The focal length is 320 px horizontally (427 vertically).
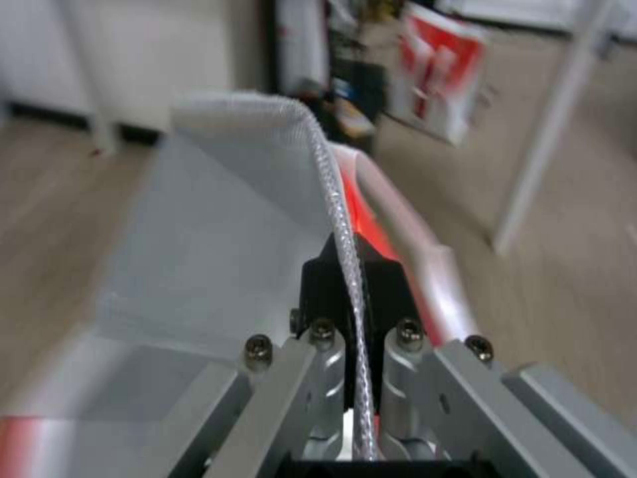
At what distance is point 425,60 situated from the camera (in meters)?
1.17

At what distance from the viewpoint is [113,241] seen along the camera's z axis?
0.83 m

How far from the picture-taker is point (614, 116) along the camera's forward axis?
1.50 m

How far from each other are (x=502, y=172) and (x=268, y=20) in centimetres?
87.7

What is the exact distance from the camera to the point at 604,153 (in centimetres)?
126.6

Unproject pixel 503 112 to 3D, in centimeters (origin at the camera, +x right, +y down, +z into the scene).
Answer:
(84.9, -43.9, 147.6)

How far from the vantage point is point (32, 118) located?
3.882ft

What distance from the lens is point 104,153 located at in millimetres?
1079

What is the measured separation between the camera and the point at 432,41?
1147mm

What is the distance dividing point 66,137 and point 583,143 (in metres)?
1.98

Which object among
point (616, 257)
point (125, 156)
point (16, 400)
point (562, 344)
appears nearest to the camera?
point (16, 400)

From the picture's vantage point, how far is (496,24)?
246.0 centimetres

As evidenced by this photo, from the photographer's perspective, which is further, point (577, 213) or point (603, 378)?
point (577, 213)

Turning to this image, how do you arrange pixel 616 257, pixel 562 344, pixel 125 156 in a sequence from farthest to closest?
pixel 125 156 > pixel 616 257 > pixel 562 344

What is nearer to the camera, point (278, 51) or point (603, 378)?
point (603, 378)

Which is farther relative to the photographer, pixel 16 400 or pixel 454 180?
pixel 454 180

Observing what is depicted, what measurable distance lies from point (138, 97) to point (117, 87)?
72mm

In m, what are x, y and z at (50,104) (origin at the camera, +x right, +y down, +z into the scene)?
(-0.954, -0.360, 1.135)

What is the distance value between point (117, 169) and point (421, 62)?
107.8cm

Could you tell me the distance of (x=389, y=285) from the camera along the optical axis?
0.11 meters

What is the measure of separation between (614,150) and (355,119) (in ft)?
3.55

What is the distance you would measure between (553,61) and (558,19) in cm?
56.3

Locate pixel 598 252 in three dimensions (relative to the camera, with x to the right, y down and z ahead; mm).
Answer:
(780, 27, 892)
